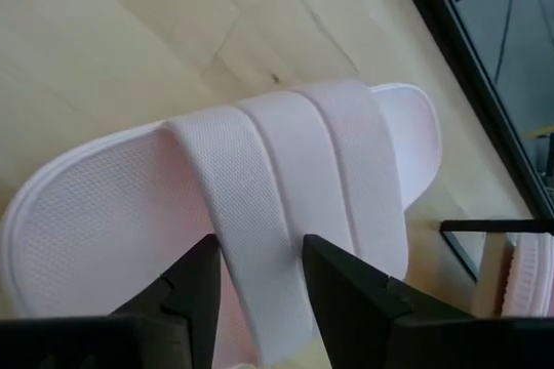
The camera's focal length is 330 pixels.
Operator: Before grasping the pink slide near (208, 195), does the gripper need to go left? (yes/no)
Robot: yes
